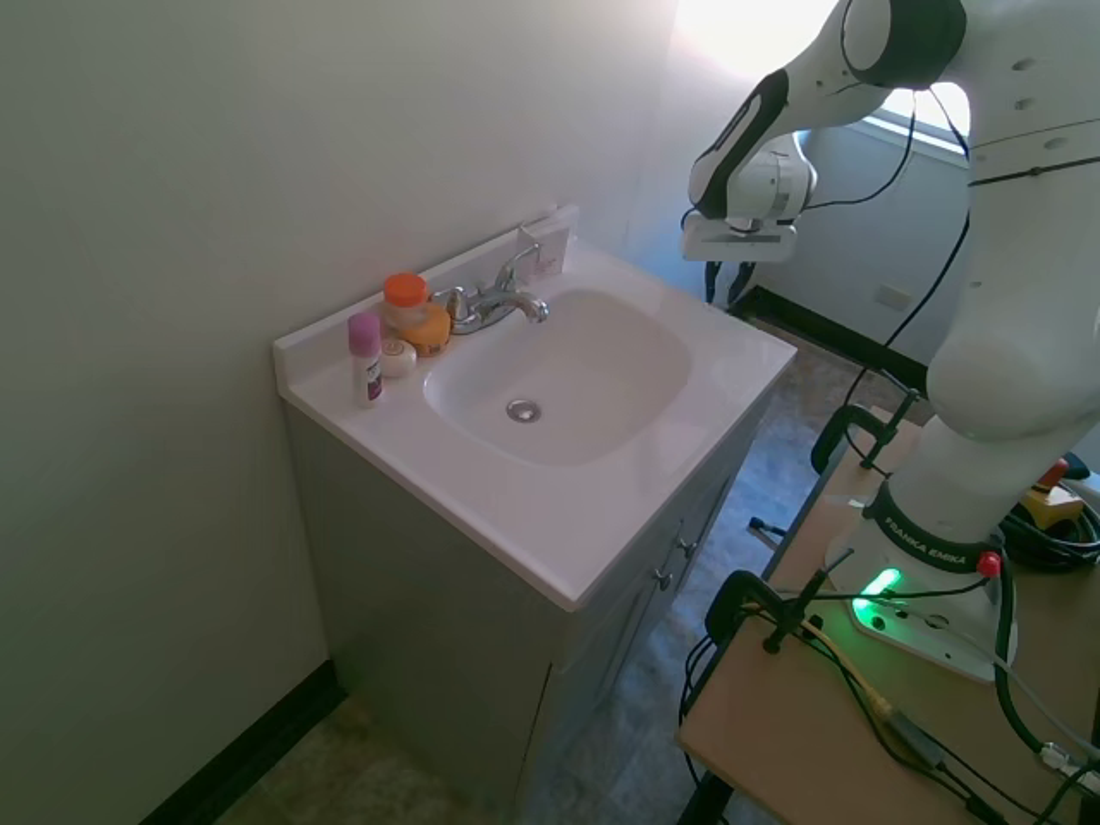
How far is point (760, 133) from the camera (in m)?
0.85
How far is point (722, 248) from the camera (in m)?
1.16
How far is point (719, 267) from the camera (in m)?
1.19
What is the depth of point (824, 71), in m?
0.77
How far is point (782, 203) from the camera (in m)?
0.98
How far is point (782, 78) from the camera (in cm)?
80.5
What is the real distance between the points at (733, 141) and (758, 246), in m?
0.30
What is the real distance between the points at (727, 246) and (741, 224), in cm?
6.0
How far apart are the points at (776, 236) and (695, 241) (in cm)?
13.9
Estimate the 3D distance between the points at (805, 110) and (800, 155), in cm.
18.2
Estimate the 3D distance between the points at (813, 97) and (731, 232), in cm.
35.9
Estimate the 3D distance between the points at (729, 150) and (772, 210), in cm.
12.9
